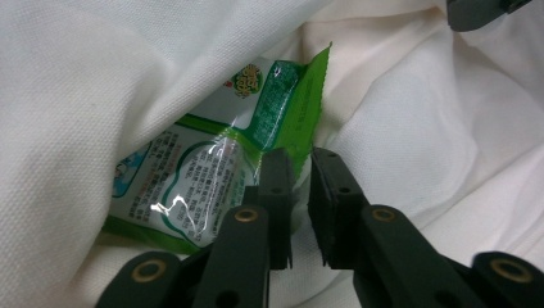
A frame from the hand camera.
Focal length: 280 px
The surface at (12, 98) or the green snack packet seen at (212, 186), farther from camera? The green snack packet seen at (212, 186)
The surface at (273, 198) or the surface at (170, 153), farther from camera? The surface at (170, 153)
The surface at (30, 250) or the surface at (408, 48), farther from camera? The surface at (408, 48)
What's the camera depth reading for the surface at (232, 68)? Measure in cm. 10.3 centimetres
